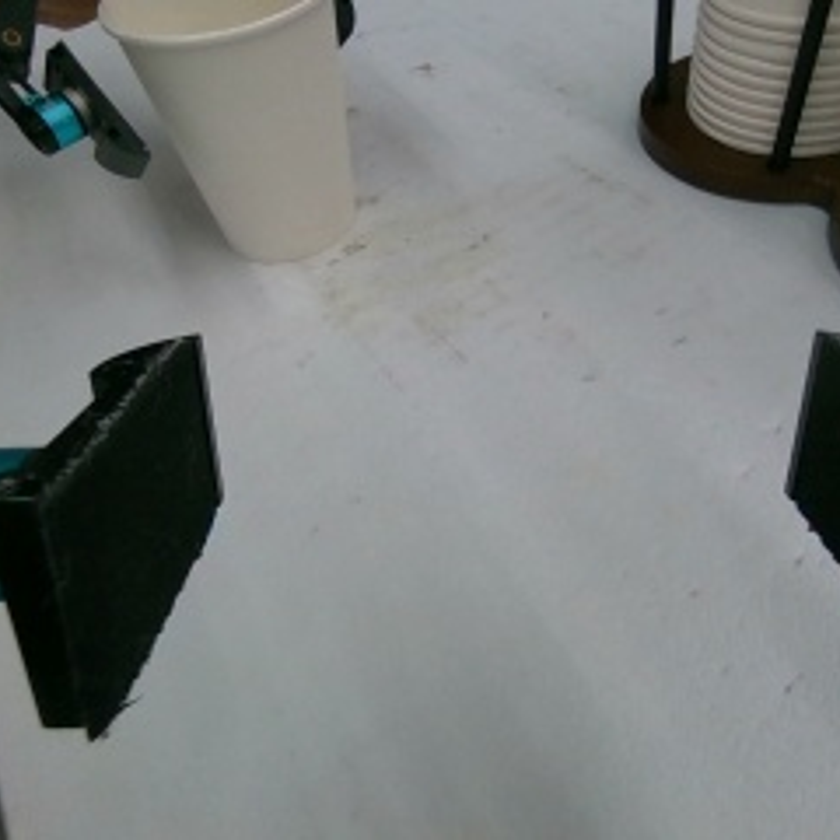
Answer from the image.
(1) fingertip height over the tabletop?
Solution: 87 millimeters
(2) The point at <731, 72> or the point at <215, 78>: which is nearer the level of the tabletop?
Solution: The point at <731, 72>
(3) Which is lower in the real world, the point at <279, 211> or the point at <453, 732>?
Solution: The point at <453, 732>
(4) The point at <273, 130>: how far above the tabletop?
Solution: 57 millimeters
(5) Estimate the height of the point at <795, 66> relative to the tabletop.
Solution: 46 millimeters
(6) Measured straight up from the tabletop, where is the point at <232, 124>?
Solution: 62 millimeters
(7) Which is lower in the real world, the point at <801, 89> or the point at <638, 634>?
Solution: The point at <638, 634>
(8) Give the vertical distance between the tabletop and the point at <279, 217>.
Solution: 21 millimeters
